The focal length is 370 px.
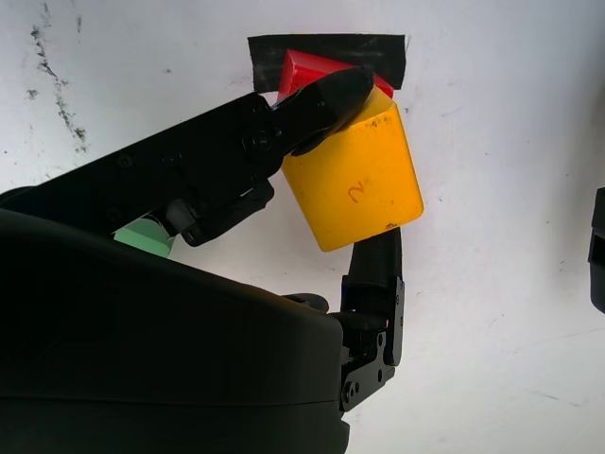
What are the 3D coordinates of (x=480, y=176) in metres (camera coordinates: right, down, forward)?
(0.119, -0.036, 0.259)

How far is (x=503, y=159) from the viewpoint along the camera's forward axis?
0.254 metres

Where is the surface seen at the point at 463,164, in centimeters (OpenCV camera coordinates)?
(10.4, -4.3, 25.2)

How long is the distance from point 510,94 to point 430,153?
59mm

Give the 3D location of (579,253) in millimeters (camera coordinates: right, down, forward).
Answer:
(228, 21, 313)

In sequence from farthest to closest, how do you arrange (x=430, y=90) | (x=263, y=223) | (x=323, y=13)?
1. (x=263, y=223)
2. (x=430, y=90)
3. (x=323, y=13)

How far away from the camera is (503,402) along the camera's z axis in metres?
0.439

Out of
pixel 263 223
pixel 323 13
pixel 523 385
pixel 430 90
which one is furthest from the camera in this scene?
pixel 523 385

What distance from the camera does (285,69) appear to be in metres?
0.192

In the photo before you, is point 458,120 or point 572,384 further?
point 572,384

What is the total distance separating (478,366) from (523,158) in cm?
23.9

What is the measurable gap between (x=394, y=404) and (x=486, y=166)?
0.941ft

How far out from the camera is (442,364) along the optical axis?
380mm

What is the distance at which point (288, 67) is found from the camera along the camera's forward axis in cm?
17.8

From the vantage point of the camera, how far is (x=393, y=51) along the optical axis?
0.679 ft

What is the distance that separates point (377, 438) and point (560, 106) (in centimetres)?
40.4

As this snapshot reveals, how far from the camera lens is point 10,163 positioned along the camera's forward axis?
0.217 meters

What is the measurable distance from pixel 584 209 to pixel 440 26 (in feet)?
0.627

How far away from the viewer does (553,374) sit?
41.7cm

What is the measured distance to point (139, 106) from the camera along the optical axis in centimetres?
20.7

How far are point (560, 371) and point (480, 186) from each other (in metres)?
0.291

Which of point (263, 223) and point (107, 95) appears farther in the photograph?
point (263, 223)

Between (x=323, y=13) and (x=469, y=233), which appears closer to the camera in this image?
(x=323, y=13)
